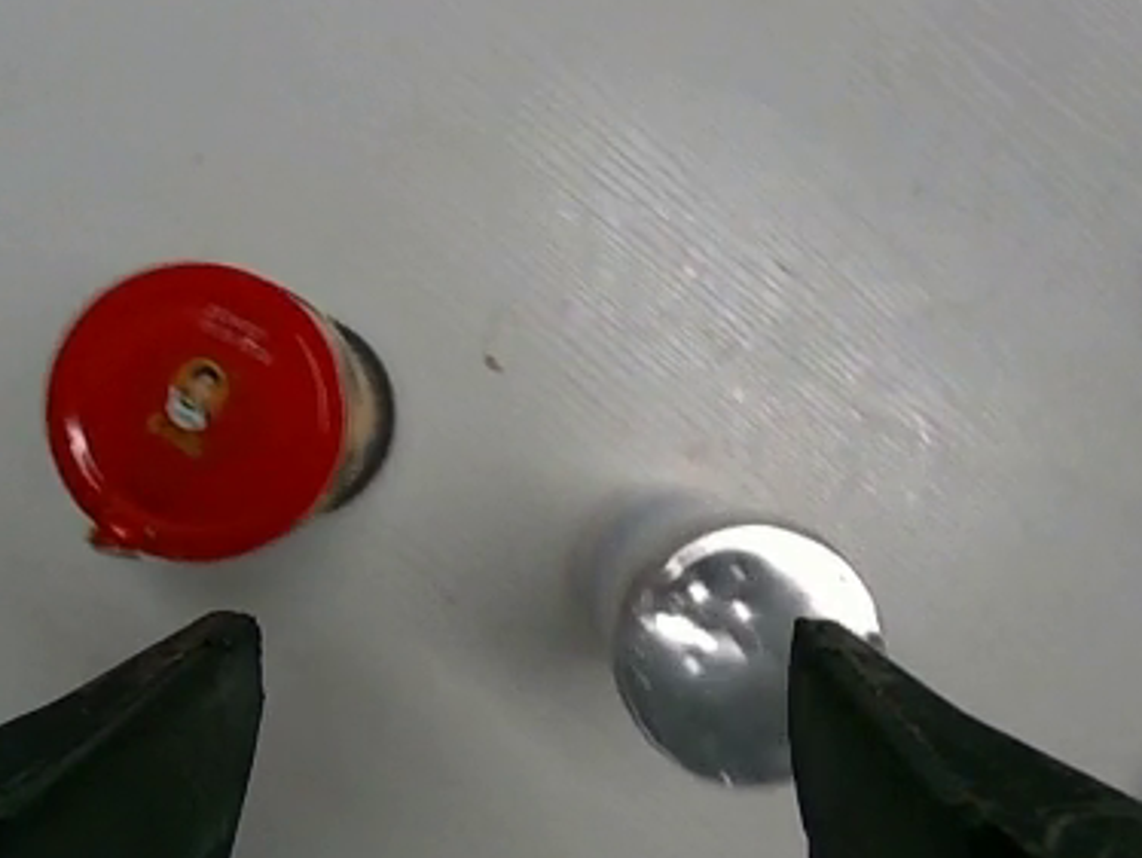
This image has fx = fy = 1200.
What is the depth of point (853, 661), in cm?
12.4
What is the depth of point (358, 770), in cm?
40.4
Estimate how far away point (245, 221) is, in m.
0.390
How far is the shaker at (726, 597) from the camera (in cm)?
25.9
